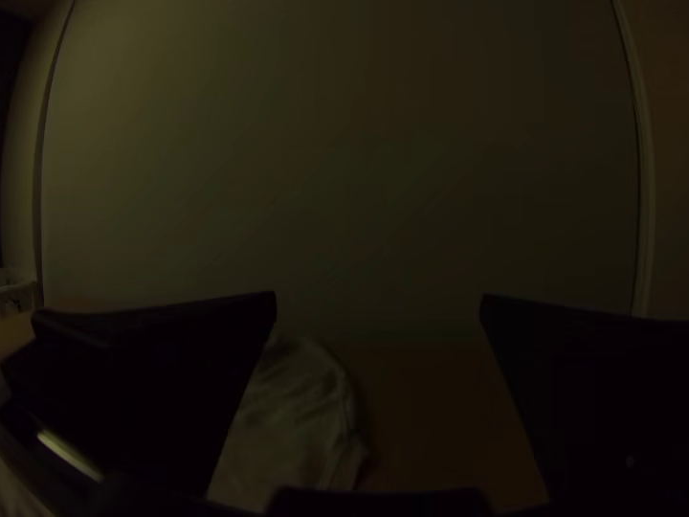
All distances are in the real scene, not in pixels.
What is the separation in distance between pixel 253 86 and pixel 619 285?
875 millimetres

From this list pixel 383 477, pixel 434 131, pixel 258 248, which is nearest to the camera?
pixel 383 477

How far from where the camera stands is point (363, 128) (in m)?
0.558

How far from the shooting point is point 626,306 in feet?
1.700

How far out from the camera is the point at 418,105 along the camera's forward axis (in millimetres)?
532

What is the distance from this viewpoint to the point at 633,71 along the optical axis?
0.417 meters

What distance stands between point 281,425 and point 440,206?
0.433 metres

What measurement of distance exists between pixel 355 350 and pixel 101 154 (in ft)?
2.667

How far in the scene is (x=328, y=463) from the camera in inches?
10.92

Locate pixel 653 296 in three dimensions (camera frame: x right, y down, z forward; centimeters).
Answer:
(67.0, 11.4, 48.3)

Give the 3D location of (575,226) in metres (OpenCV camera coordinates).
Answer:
(0.440, -0.050, 0.517)

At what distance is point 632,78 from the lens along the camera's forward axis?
423mm

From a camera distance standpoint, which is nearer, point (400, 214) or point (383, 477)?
point (383, 477)

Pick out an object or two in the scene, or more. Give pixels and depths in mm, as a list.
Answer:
- shirt [291, 432]: 324 mm

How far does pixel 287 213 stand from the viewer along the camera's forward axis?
609mm

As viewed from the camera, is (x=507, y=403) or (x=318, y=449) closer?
(x=318, y=449)

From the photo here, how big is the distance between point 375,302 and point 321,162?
27.6cm

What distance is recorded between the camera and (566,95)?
47.2 cm
